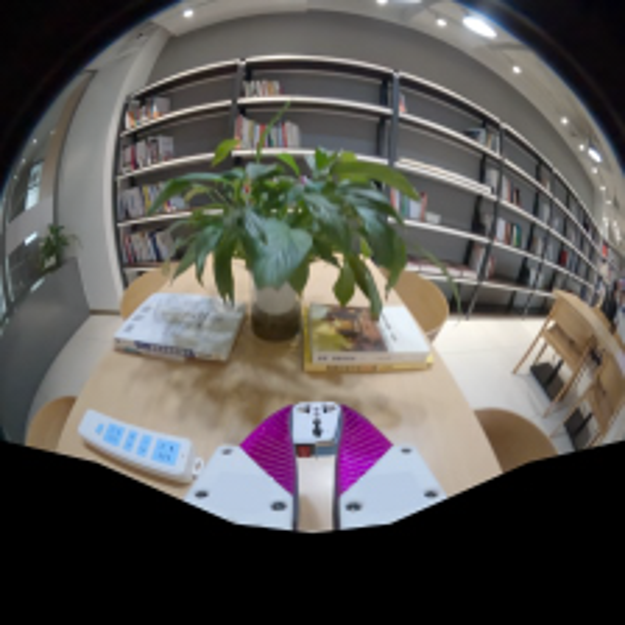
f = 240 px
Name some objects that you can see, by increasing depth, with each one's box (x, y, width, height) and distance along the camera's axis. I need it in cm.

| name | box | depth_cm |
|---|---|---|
| wooden table | [59, 265, 443, 265] | 30.9 |
| yellow book | [301, 307, 134, 67] | 38.2 |
| white book | [114, 293, 132, 70] | 40.8 |
| white book | [307, 304, 125, 62] | 41.7 |
| wooden chair | [120, 268, 47, 50] | 74.1 |
| wooden chair | [393, 271, 56, 72] | 82.1 |

